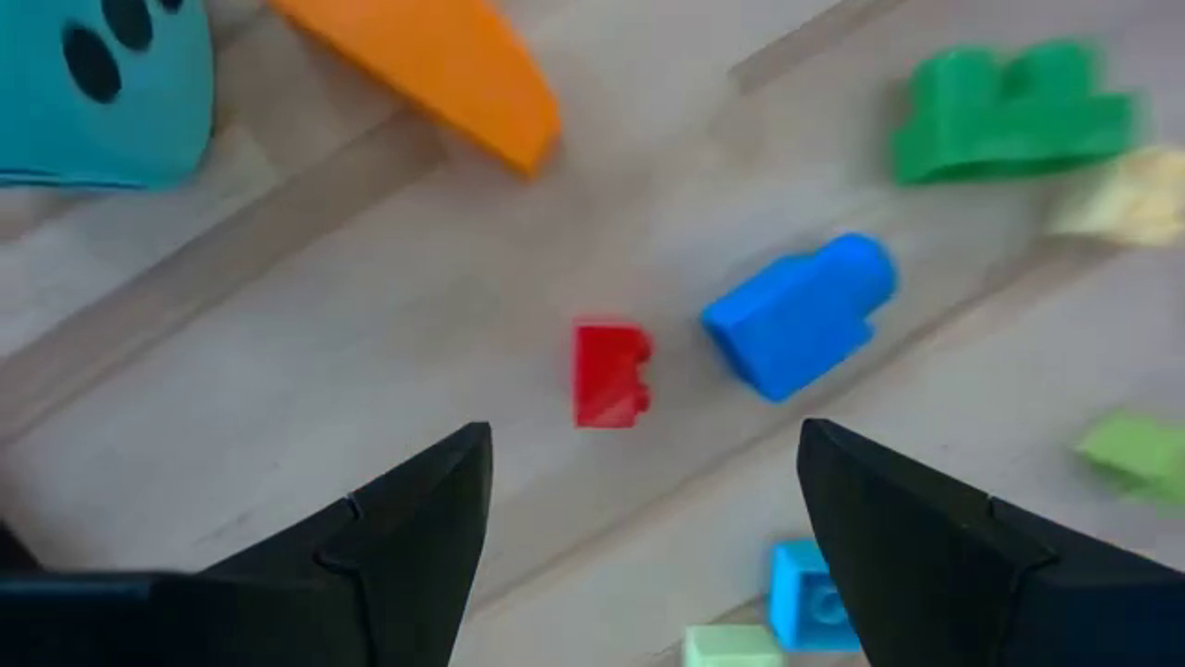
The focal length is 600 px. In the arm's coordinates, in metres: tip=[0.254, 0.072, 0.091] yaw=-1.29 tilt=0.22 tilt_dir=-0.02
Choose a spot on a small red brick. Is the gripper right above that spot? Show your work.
Small red brick: at (608, 377)
Going straight down, the gripper lands at: (614, 365)
Gap right in the image ≈ -0.002 m
Gap up in the image ≈ -0.004 m
Image right, in the arm's axes = (cos(yaw), sin(yaw)) = (cos(-1.29), sin(-1.29)) = (0.277, -0.961)
Image up, in the arm's axes = (-sin(yaw), cos(yaw)) = (0.961, 0.277)
Move = gap right · image right + gap up · image up = -0.002 · (0.277, -0.961) + (-0.004) · (0.961, 0.277) = (-0.004, 0.001) m
Target = tip + move = (0.254, 0.072) + (-0.004, 0.001) = (0.250, 0.073) m
Distance to move = √((-0.004)² + 0.001²) = 0.004 m
Lined up (within 0.02 m)? 0.004 < 0.02, so yes
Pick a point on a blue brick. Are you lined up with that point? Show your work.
Blue brick: at (798, 317)
Going straight down, the gripper lands at: (614, 365)
Gap right in the image ≈ 0.057 m
Gap up in the image ≈ 0.014 m
Image right, in the arm's axes = (cos(yaw), sin(yaw)) = (cos(-1.29), sin(-1.29)) = (0.277, -0.961)
Image up, in the arm's axes = (-sin(yaw), cos(yaw)) = (0.961, 0.277)
Move = gap right · image right + gap up · image up = 0.057 · (0.277, -0.961) + 0.014 · (0.961, 0.277) = (0.029, -0.051) m
Target = tip + move = (0.254, 0.072) + (0.029, -0.051) = (0.283, 0.021) m
Distance to move = √(0.029² + (-0.051)²) = 0.059 m
Lined up (within 0.02 m)? 0.059 ≥ 0.02, so no
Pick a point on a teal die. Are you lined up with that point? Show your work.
Teal die: at (93, 84)
Going straight down, the gripper lands at: (614, 365)
Gap right in the image ≈ -0.128 m
Gap up in the image ≈ 0.075 m
Image right, in the arm's axes = (cos(yaw), sin(yaw)) = (cos(-1.29), sin(-1.29)) = (0.277, -0.961)
Image up, in the arm's axes = (-sin(yaw), cos(yaw)) = (0.961, 0.277)
Move = gap right · image right + gap up · image up = -0.128 · (0.277, -0.961) + 0.075 · (0.961, 0.277) = (0.037, 0.144) m
Target = tip + move = (0.254, 0.072) + (0.037, 0.144) = (0.291, 0.216) m
Distance to move = √(0.037² + 0.144²) = 0.149 m
Lined up (within 0.02 m)? 0.149 ≥ 0.02, so no
